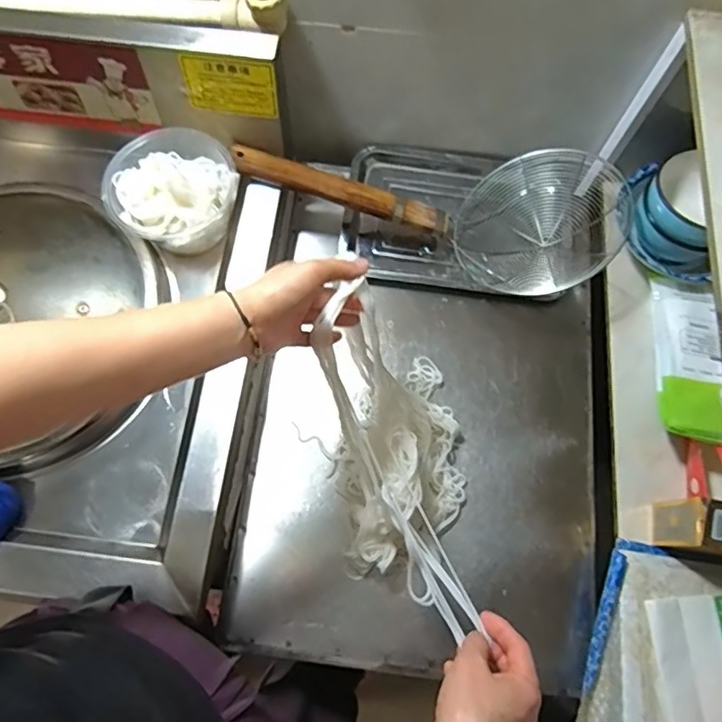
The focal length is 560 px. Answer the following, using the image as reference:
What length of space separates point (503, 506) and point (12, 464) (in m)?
0.527

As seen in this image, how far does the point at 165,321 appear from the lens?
37.9cm

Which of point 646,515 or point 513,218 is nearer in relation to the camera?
point 646,515

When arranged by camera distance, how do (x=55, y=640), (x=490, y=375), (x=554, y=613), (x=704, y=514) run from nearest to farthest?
1. (x=55, y=640)
2. (x=704, y=514)
3. (x=554, y=613)
4. (x=490, y=375)

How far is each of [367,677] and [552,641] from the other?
0.702m

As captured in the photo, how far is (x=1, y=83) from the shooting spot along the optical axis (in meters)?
0.623

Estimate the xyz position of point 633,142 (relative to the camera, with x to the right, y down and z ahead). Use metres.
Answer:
(0.343, -0.276, 0.704)

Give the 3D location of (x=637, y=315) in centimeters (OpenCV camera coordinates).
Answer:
(34.5, -5.7, 69.9)

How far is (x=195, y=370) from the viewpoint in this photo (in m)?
0.399

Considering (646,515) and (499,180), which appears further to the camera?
(499,180)

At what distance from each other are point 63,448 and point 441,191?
0.565m

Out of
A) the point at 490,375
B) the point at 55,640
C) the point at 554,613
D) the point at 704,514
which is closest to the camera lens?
the point at 55,640

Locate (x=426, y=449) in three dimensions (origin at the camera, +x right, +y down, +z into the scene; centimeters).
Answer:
(7.3, 9.8, 62.5)

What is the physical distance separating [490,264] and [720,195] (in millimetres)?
287

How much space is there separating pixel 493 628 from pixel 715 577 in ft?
0.960

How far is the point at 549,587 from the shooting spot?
2.029ft

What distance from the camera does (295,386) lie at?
0.939 meters

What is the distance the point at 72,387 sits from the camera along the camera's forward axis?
0.345 m

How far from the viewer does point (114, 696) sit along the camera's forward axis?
14.12 inches

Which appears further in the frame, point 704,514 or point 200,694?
point 704,514

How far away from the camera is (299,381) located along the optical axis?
940mm

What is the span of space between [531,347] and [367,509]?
0.303 m

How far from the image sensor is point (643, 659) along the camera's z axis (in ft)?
1.857
